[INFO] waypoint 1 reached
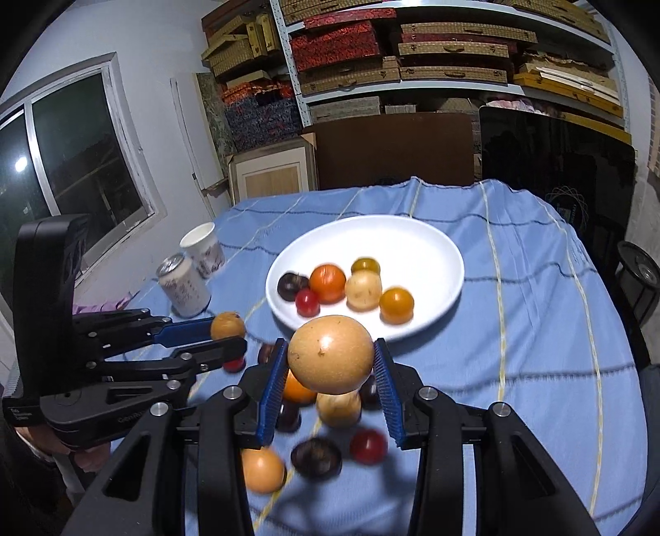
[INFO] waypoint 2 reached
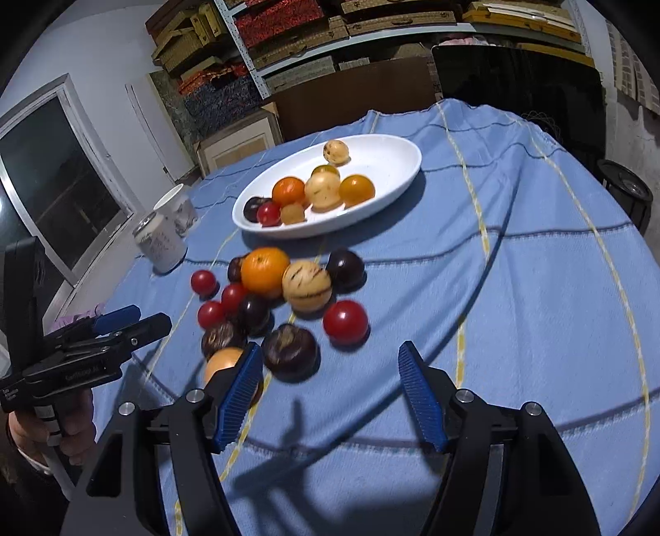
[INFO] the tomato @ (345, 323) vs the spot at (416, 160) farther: the spot at (416, 160)
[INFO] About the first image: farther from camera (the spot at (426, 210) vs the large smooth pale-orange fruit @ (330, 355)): the spot at (426, 210)
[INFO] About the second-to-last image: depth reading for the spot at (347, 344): 10 cm
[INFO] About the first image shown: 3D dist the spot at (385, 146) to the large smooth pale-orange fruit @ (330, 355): 127 cm
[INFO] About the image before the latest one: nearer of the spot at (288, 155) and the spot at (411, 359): the spot at (411, 359)
